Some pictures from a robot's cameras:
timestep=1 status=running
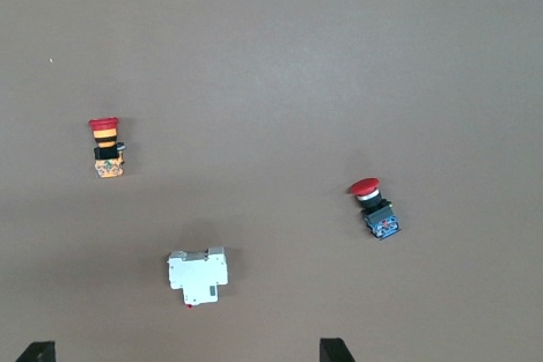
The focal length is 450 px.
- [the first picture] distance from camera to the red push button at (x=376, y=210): 59.0 centimeters
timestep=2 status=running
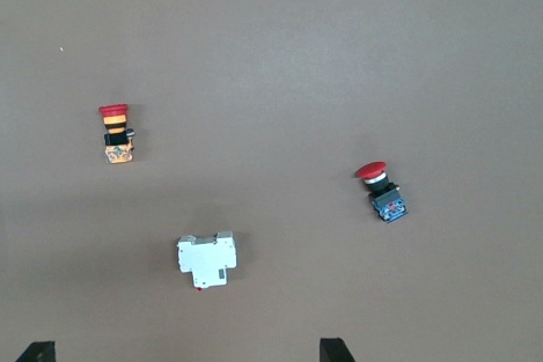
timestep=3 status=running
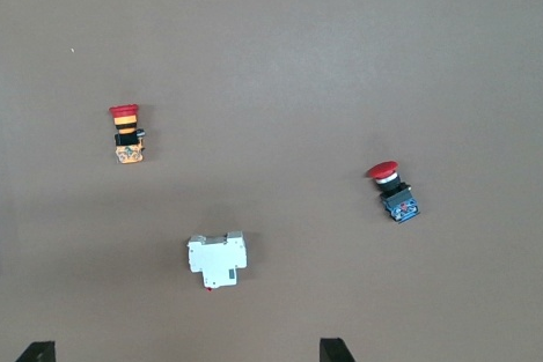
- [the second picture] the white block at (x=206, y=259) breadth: 8.0 centimeters
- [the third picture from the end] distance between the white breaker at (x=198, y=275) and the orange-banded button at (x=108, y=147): 20.7 centimeters
